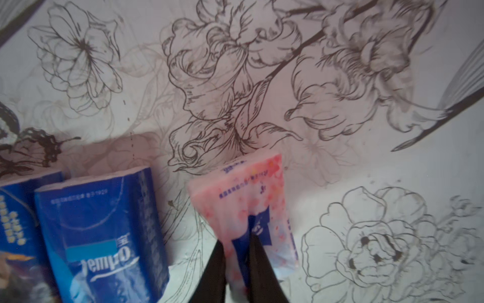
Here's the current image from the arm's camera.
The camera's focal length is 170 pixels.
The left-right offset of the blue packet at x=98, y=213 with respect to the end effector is 7.4 cm to the left.
